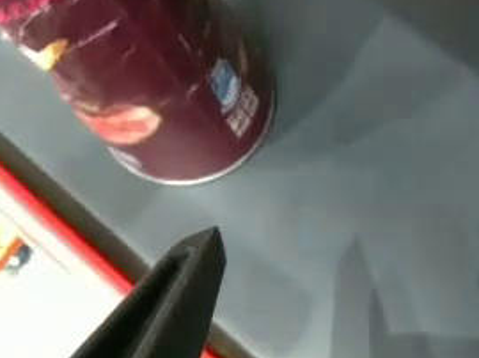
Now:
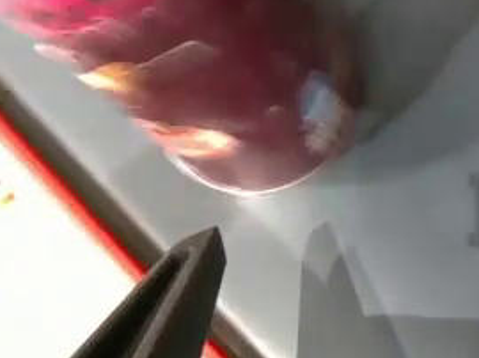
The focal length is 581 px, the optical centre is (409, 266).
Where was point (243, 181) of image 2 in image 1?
[178, 169]
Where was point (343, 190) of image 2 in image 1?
[267, 174]
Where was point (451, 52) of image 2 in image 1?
[354, 56]
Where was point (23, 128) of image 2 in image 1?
out of view
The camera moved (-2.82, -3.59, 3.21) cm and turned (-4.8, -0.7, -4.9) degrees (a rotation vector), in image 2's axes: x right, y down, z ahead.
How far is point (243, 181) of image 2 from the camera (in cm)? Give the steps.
In image 1: (178, 169)
Lens distortion: small
Corrected for the turn = (178, 169) rotated by (4.8, 0.7, 4.9) degrees = (193, 99)
Parallax in y = 99 − 181 = -82 px
Pixels from centre = 99 − 266 = -167 px
Depth = (focal length × move down − pixels from centre × move ahead) ÷ parallax = (581 × (-3.59) − (-167) × 3.21) ÷ (-82) = (-2085.79 − (-536.07)) ÷ (-82) = -1549.72 ÷ (-82) = 18.9 cm
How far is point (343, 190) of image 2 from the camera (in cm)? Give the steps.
In image 1: (267, 174)
Lens distortion: small
Corrected for the turn = (267, 174) rotated by (4.8, 0.7, 4.9) degrees = (283, 112)
Parallax in y = 112 − 190 = -78 px
Pixels from centre = 112 − 266 = -154 px
Depth = (focal length × move down − pixels from centre × move ahead) ÷ parallax = (581 × (-3.59) − (-154) × 3.21) ÷ (-78) = (-2085.79 − (-494.34)) ÷ (-78) = -1591.45 ÷ (-78) = 20.4 cm
